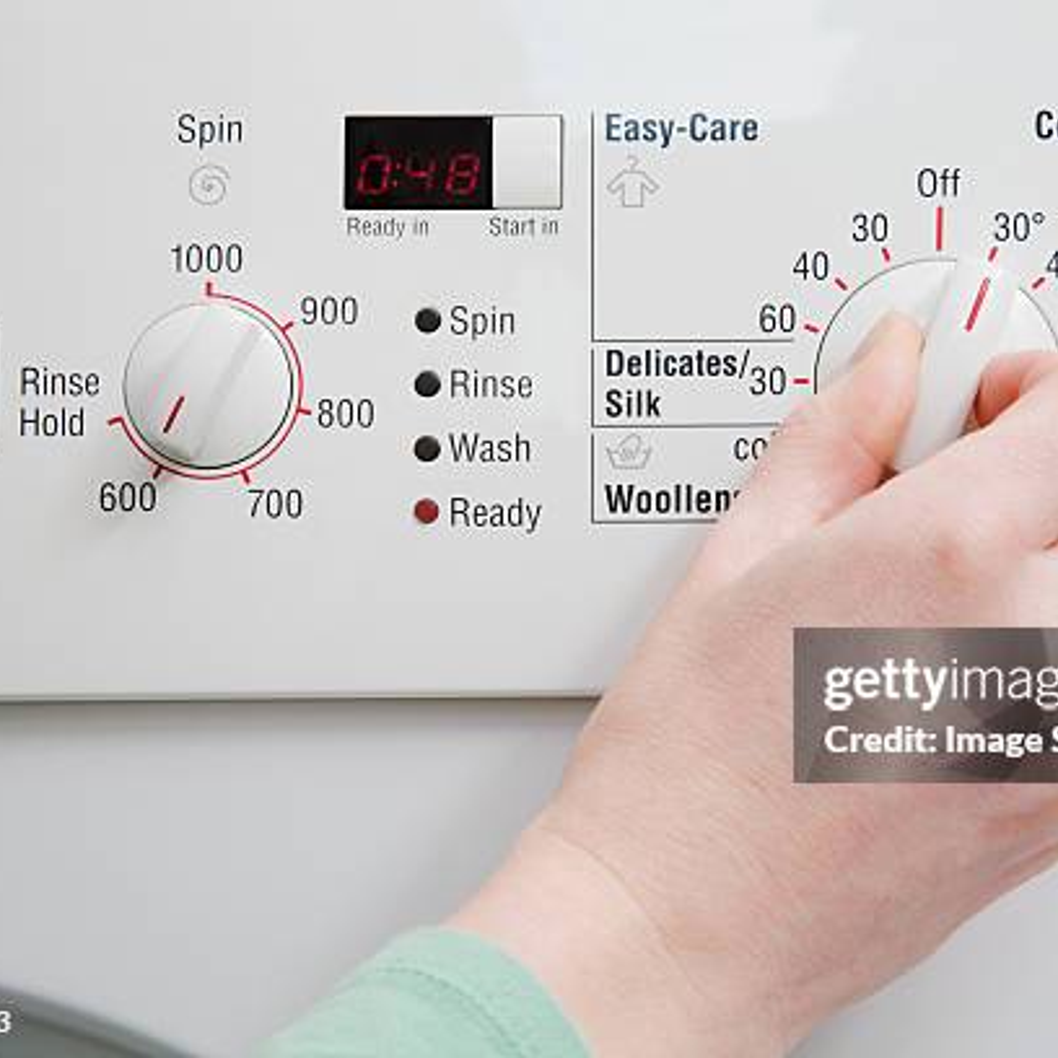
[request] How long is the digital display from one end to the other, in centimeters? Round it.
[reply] 3
